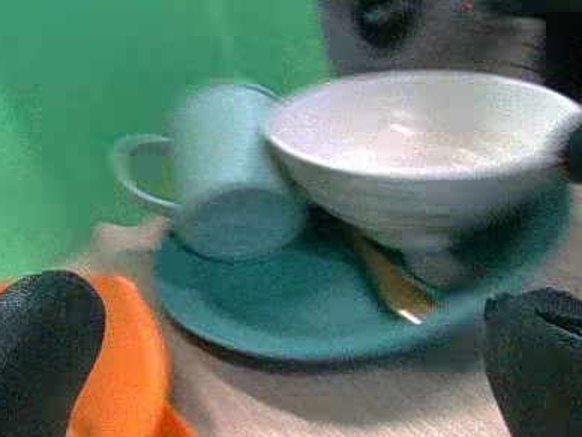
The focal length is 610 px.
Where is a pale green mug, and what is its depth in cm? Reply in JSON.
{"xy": [236, 210], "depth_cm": 31.6}
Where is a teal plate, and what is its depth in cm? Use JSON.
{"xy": [299, 304], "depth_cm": 31.0}
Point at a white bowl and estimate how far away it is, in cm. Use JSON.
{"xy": [422, 155], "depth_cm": 33.5}
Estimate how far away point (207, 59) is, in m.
0.421
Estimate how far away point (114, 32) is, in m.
0.388
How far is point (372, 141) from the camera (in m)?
0.344
